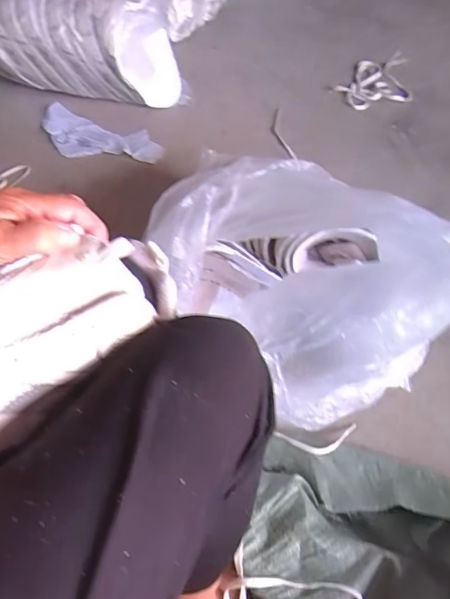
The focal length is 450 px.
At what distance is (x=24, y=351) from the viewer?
26.9 centimetres

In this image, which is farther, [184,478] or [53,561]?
[184,478]

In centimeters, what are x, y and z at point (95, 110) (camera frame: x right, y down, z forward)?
(-31.6, -46.4, 109.4)

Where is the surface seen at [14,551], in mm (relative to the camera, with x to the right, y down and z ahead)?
(-97, 116, 205)

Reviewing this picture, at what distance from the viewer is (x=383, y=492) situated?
1.852 feet

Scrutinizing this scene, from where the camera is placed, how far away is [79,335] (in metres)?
0.279

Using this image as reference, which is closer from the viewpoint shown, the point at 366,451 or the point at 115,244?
the point at 115,244

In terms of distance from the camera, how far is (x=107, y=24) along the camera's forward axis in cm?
93.6

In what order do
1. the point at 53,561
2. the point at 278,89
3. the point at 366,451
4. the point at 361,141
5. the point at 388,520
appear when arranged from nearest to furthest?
the point at 53,561 → the point at 388,520 → the point at 366,451 → the point at 361,141 → the point at 278,89

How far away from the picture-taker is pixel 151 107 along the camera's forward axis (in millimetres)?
1055

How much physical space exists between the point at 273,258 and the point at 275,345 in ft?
0.837

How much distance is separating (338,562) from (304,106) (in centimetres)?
92.3

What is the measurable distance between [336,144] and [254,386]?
81.9 cm

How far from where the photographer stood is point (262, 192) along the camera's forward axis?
536mm

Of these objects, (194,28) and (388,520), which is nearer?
(388,520)

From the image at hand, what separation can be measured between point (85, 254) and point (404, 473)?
0.503 m

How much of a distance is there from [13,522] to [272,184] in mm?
432

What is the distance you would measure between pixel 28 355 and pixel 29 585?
0.400ft

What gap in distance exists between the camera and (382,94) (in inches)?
39.59

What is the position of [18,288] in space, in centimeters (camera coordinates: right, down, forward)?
(-13.0, -0.7, 28.1)

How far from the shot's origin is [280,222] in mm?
506

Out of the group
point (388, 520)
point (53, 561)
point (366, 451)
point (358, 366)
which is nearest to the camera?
point (53, 561)

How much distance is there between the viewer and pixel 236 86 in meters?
1.232
